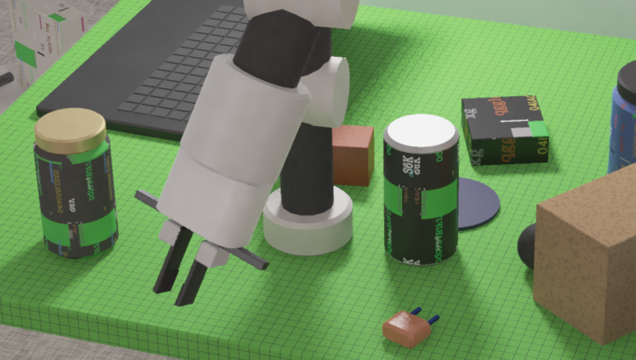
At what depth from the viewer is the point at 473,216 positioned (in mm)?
1712

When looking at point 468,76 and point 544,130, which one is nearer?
point 544,130

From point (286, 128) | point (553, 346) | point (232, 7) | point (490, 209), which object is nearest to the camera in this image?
point (286, 128)

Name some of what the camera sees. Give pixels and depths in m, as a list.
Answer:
- plug (407, 328): 1.537 m
- jar (75, 183): 1.627 m

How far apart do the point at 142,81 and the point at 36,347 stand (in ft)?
3.17

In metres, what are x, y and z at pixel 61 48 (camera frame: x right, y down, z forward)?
(-0.463, -0.238, 3.369)

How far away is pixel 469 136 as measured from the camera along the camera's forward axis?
5.897ft

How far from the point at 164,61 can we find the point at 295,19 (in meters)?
0.76

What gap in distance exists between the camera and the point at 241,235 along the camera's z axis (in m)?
1.28

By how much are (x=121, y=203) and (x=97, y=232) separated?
10.1 cm

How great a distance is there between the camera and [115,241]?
168.5 cm

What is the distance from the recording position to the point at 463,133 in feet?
6.09

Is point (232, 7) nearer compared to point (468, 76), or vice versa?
point (468, 76)

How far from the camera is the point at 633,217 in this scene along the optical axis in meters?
1.53

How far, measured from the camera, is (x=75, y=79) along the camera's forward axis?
195.5 cm

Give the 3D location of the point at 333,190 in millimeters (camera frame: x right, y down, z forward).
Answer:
(14, 10, 1673)

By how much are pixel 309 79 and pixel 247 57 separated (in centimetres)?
34.0

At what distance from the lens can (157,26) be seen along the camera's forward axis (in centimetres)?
206.1
